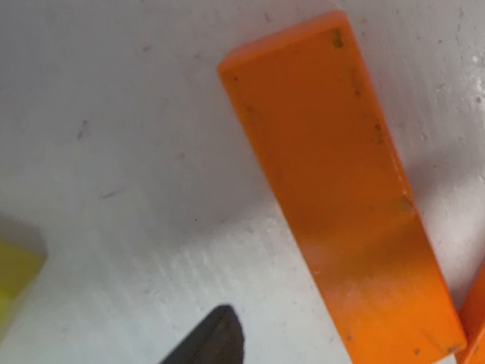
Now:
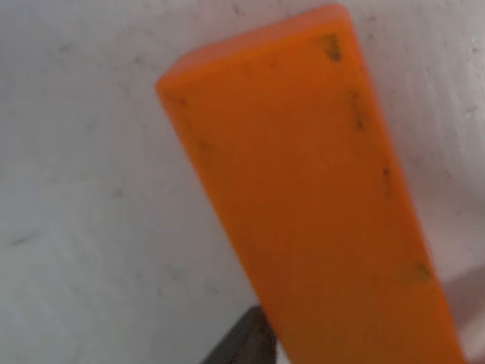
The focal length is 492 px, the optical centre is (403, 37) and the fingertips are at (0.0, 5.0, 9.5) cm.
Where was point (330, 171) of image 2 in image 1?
[337, 124]
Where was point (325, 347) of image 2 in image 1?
[334, 259]
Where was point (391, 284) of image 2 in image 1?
[383, 212]
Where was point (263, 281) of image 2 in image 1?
[290, 209]
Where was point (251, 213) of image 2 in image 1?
[282, 156]
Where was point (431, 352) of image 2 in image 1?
[415, 261]
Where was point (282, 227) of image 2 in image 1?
[304, 166]
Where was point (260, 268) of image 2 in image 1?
[287, 199]
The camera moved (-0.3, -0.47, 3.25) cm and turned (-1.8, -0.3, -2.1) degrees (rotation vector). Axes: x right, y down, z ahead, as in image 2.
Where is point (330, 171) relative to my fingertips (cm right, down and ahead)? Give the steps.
Match in image 1: (337, 124)
Lens distortion: small
Without the rotation = (337, 124) rotated by (1.8, 0.3, 2.1) degrees = (337, 106)
Shift in y = 106 − 171 = -65 px
Pixels from centre = 106 − 37 = 69 px
Depth = (focal length × move down − pixels from centre × move ahead) / shift = (492 × (-0.47) − 69 × 3.25) / (-65) = (-231.24 − 224.25) / (-65) = -455.49 / (-65) = 7.0 cm
Right of the camera = (x − centre x) × depth / focal length = (330 − 403) × 7.0 / 492 = -1.0 cm
Down from the camera = (y − centre y) × depth / focal length = (171 − 37) × 7.0 / 492 = 1.9 cm
Offset = (right, down, depth) − fingertips = (-1.0, 1.9, 7.0) − (0.0, 5.0, 9.5) = (-1.0, -3.1, -2.5) cm
Would the fingertips close on that exact spot? no
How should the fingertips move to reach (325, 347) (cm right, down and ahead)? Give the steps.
Match in image 1: (334, 259)
Lens distortion: small
Without the rotation = (334, 259) rotated by (1.8, 0.3, 2.1) degrees = (330, 238)
Shift in y = 238 − 347 = -109 px
Pixels from centre = 238 − 37 = 201 px
Depth = (focal length × move down − pixels from centre × move ahead) / shift = (492 × (-0.47) − 201 × 3.25) / (-109) = (-231.24 − 653.25) / (-109) = -884.49 / (-109) = 8.1 cm
Right of the camera ≈ -1.3 cm
Down from the camera ≈ 4.8 cm
Offset = (right, down, depth) − fingertips = (-1.3, 4.8, 8.1) − (0.0, 5.0, 9.5) = (-1.3, -0.2, -1.4) cm
Would the fingertips close on that exact spot? yes
